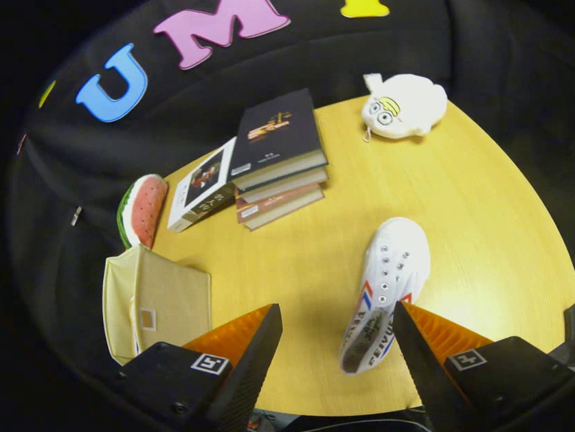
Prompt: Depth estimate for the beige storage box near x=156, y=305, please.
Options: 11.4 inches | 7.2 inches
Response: 11.4 inches

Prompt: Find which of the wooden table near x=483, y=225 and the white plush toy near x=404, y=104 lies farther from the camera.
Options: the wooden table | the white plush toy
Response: the white plush toy

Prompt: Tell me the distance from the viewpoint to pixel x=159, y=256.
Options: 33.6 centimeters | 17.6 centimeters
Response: 33.6 centimeters

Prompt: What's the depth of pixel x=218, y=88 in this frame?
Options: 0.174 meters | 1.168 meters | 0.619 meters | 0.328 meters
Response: 0.619 meters

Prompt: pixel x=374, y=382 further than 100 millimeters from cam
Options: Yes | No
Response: Yes

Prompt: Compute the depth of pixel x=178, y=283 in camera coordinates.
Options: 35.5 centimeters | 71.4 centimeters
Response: 35.5 centimeters

